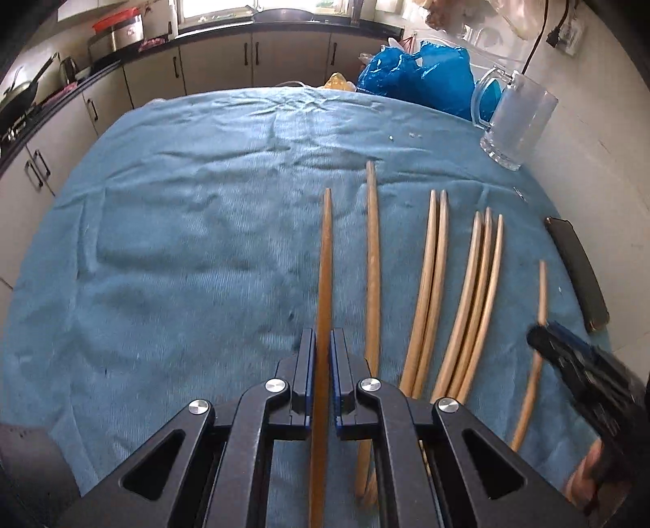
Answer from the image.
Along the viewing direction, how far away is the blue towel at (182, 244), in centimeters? Looks like 15.1 centimeters.
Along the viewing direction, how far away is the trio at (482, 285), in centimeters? Looks like 15.7 centimeters.
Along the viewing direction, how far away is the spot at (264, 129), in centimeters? Looks like 23.2 centimeters.
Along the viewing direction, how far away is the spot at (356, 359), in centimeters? Looks like 9.8 centimeters.
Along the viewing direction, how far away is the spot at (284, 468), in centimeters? Looks like 9.5 centimeters.
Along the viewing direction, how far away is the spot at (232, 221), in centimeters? Looks like 16.5 centimeters.
